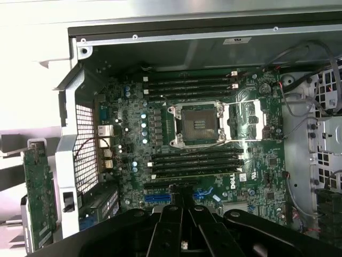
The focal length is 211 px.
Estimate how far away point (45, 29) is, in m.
0.196
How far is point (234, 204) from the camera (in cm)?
34.7
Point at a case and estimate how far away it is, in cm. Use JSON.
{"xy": [67, 155], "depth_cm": 20.1}
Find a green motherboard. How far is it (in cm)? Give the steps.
Pixel: (214, 156)
Edge pixels: (102, 154), (283, 145)
Size in the image = sqrt((283 - 102)**2 + (154 - 145)**2) = 181 px
Real size ~ 30.1 cm
Distance = focal length * real size / size in the image = 211 * 30.1 / 181 = 35.1 cm
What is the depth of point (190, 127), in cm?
35.0
